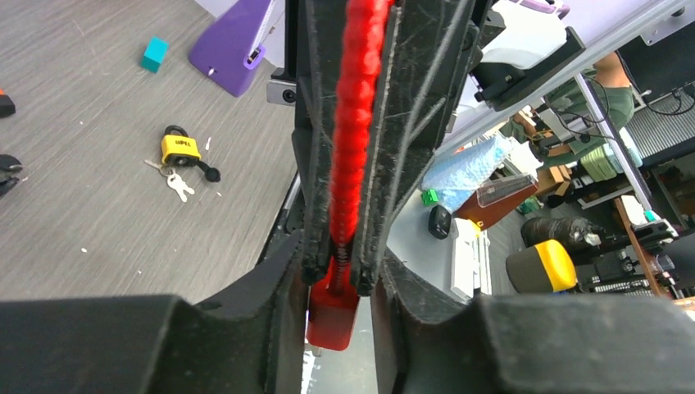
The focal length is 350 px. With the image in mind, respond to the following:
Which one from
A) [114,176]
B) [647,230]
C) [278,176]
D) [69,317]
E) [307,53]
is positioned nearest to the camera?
[69,317]

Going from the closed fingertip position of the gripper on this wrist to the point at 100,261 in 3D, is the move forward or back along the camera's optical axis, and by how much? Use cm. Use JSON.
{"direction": "forward", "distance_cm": 25.3}

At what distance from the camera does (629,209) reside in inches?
97.31

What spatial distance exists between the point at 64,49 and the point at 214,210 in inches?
11.75

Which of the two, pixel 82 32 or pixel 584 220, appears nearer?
pixel 82 32

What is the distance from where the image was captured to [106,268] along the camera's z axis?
40.4cm

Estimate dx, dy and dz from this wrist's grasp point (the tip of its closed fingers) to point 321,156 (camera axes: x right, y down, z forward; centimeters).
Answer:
(-0.3, -2.8, -6.6)

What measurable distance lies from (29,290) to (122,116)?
0.251 meters

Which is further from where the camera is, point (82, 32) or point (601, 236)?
point (601, 236)

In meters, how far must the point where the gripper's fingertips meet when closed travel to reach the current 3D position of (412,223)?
0.687

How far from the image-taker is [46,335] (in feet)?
0.104

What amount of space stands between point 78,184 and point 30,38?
21.6cm

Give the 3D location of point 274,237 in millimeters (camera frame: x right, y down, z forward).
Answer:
(-117, 64, 567)

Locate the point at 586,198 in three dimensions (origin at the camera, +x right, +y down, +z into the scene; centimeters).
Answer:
(293.9, 0.5, 431.5)

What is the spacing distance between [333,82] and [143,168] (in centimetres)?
48.3

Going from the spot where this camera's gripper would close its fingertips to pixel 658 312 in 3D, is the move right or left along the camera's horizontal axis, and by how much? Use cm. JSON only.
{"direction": "right", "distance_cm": 3.4}

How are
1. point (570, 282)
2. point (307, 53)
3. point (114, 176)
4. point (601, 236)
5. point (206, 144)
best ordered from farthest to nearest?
point (601, 236), point (570, 282), point (206, 144), point (114, 176), point (307, 53)

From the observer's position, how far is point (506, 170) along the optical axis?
4.131 feet

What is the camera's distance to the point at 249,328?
49 mm

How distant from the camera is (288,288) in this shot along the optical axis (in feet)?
0.279

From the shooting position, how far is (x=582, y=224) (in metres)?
2.952

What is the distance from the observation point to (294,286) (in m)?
0.093

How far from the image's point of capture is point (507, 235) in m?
3.042

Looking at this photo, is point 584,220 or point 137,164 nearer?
point 137,164

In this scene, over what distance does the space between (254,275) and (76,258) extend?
40.8 cm

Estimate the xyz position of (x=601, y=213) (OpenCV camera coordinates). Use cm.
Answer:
(303.9, 18.1, 418.5)

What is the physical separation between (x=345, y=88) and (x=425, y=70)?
1.37 inches
